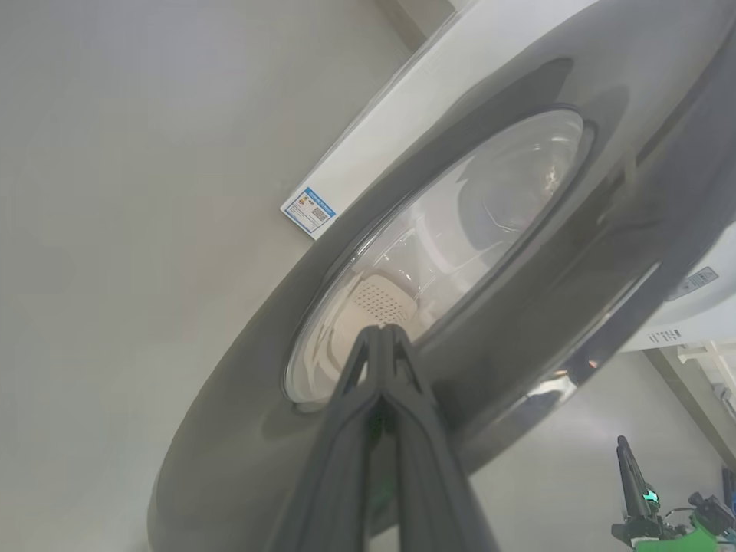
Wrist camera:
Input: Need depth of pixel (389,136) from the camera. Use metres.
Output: roughly 0.508 metres
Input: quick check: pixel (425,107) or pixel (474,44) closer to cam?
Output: pixel (474,44)
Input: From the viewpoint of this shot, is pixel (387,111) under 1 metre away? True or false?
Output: true
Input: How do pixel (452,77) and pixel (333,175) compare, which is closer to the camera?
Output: pixel (452,77)
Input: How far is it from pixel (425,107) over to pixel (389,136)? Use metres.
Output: roughly 0.071 metres
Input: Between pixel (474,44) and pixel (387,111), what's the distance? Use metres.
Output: roughly 0.138 metres
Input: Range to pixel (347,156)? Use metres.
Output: roughly 0.570 metres
